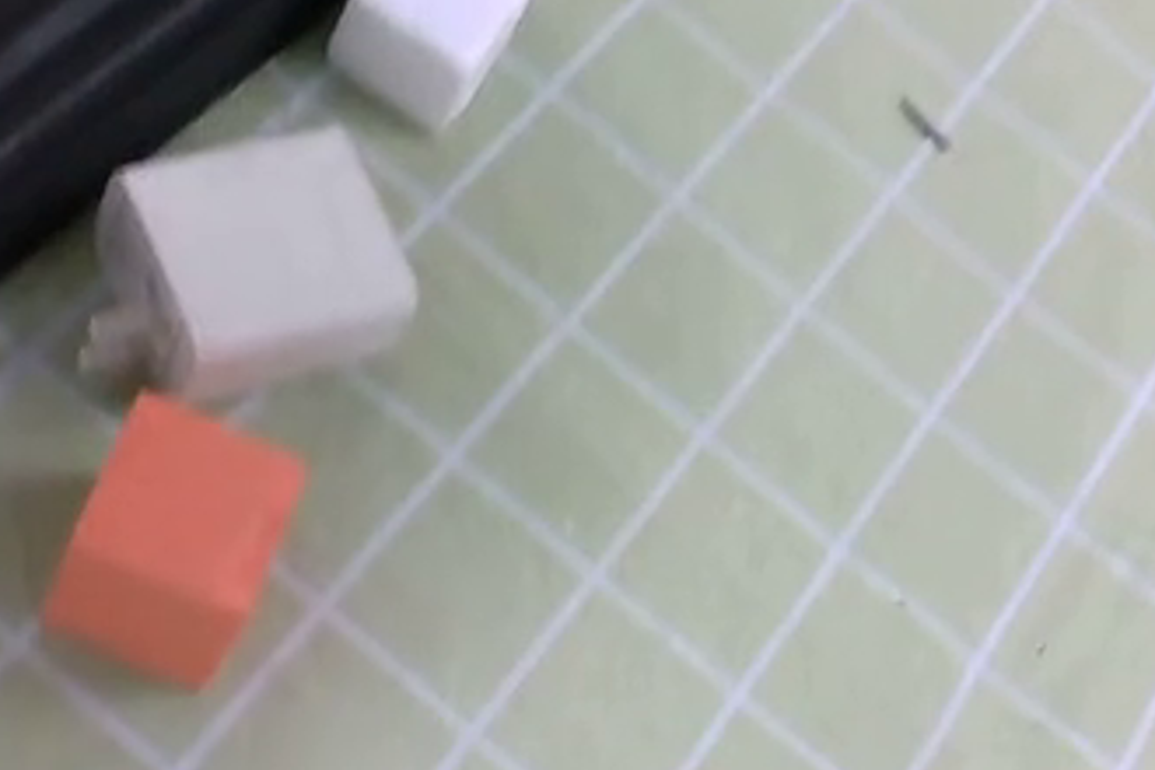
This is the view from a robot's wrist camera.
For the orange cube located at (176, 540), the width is 3.6 centimeters.
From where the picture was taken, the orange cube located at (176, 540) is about 39.2 centimeters away.
